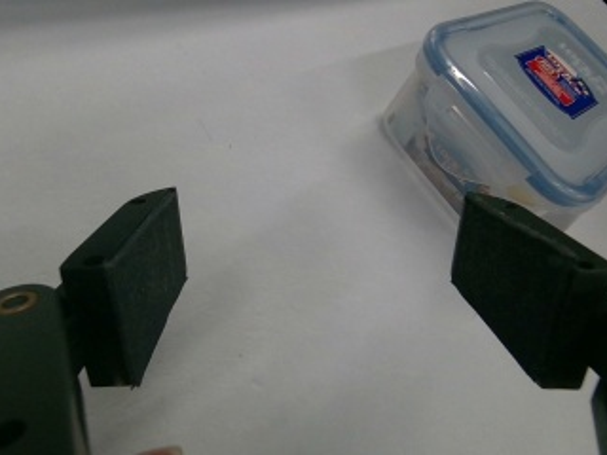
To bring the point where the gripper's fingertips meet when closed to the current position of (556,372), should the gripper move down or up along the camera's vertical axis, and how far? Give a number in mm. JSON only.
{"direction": "down", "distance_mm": 33}

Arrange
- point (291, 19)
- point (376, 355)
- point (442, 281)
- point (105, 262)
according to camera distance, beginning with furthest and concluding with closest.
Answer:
point (291, 19)
point (442, 281)
point (376, 355)
point (105, 262)

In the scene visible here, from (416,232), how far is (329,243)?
4.5cm

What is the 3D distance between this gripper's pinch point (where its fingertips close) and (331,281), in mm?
55

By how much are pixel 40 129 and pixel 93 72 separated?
0.034 m

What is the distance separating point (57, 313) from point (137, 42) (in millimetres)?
149

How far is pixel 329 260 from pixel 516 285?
0.081 m

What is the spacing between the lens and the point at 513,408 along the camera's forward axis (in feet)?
0.527

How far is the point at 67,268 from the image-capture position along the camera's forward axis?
6.8cm

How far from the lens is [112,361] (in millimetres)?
73

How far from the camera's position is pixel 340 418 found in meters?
0.133

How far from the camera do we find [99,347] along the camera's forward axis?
7.2 cm

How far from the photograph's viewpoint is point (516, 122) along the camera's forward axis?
15.9 centimetres

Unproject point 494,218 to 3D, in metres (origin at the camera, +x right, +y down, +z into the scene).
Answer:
(0.043, -0.002, 0.093)

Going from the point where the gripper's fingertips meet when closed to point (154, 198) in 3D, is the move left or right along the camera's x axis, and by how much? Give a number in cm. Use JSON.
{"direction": "left", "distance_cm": 3.6}

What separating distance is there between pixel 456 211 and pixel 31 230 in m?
0.173

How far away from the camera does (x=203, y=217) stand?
14.9 centimetres

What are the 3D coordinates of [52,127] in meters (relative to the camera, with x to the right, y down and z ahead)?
(-0.089, -0.035, 0.142)

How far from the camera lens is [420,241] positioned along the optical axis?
0.183 m

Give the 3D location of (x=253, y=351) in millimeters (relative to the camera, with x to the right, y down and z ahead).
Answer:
(-16, 40, 133)

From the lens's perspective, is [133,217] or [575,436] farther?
[575,436]

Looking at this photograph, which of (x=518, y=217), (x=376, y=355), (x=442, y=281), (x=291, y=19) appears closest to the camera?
(x=518, y=217)

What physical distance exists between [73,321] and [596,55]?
256mm

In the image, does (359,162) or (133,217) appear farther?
(359,162)

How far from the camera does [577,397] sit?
6.92 inches

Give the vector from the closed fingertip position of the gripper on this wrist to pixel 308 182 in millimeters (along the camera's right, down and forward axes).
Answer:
(0, -14, 67)

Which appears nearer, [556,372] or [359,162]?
[556,372]
